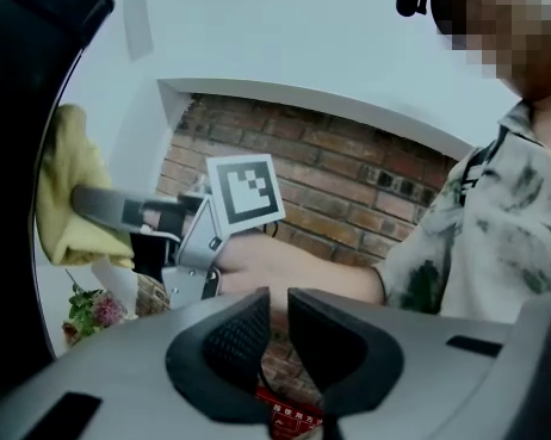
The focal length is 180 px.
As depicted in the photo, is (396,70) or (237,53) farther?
(237,53)

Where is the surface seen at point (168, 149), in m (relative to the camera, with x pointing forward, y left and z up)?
(0.587, 0.404, 0.255)

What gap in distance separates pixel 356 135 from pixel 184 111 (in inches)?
24.40

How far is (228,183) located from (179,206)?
4.7 cm

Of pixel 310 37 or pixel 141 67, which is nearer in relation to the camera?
pixel 310 37

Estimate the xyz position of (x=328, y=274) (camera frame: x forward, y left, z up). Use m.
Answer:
(0.197, -0.059, -0.063)

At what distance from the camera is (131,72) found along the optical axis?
39.1 cm

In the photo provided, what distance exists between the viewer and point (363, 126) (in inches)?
17.01

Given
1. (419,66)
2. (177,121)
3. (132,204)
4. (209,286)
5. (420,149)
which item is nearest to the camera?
(132,204)

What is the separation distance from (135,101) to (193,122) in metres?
0.212

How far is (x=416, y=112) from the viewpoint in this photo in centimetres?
26.7

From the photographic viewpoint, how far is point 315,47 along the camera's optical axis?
0.298 metres

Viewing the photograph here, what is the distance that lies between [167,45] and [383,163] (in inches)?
30.30

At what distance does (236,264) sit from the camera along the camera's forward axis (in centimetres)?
17.2

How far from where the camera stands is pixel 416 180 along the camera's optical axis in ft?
1.336

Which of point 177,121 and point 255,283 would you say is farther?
point 177,121

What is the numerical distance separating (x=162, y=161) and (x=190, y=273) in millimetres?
620

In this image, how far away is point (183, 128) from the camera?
0.571m

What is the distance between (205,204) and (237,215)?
0.093 ft

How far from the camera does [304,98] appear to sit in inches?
14.17

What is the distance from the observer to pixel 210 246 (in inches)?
5.70

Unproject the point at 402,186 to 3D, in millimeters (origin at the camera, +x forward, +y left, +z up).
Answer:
(419, -345, 83)

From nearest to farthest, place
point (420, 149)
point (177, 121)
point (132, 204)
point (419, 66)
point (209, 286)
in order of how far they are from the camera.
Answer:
point (132, 204)
point (209, 286)
point (419, 66)
point (420, 149)
point (177, 121)
